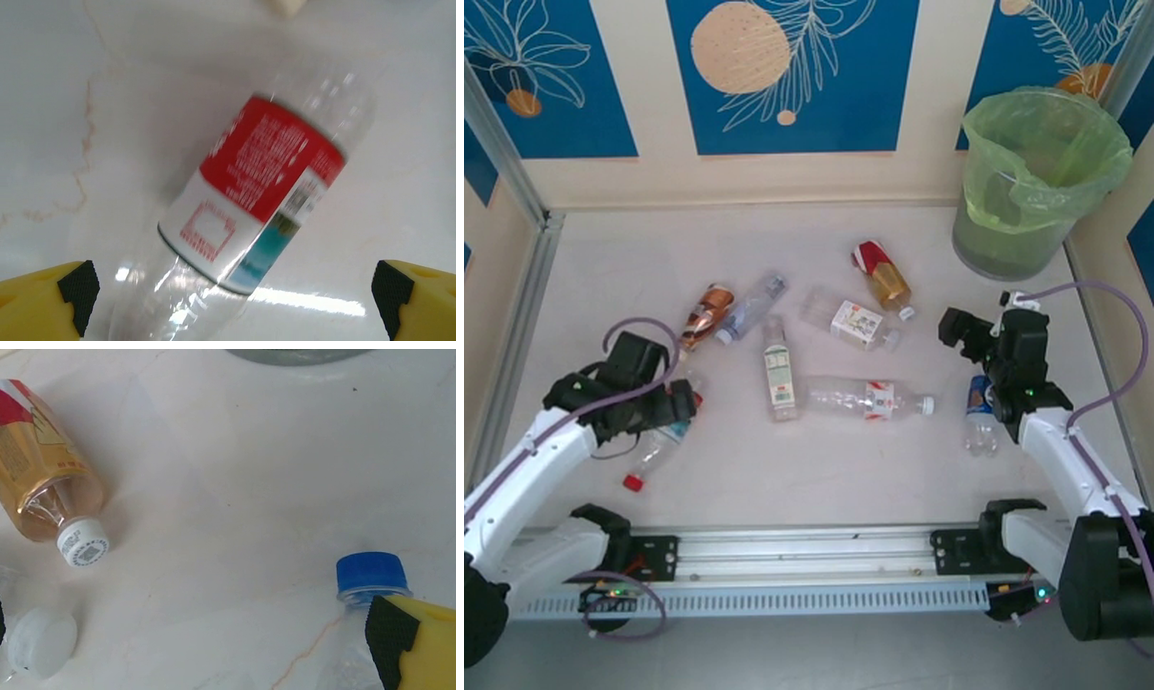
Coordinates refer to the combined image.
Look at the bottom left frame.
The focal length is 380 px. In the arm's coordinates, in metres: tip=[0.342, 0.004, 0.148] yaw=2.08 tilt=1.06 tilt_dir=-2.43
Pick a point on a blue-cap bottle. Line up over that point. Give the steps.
Blue-cap bottle: pixel (370, 578)
Where the gripper would land: (267, 666)
Offset right in the image ~ 0.056 m
Offset up in the image ~ 0.031 m
Image right, in the arm's axes = (cos(yaw), sin(yaw)) = (cos(2.08), sin(2.08)) = (-0.487, 0.873)
Image up, in the arm's axes = (-sin(yaw), cos(yaw)) = (-0.873, -0.487)
Move = offset right * image right + offset up * image up = 0.056 * (-0.487, 0.873) + 0.031 * (-0.873, -0.487) = (-0.054, 0.034) m
Goal = tip + move = (0.342, 0.004) + (-0.054, 0.034) = (0.288, 0.038) m
Distance to move = sqrt((-0.054)**2 + 0.034**2) = 0.064 m
Lined up already (within 0.02 m)? 0.064 >= 0.02, so no
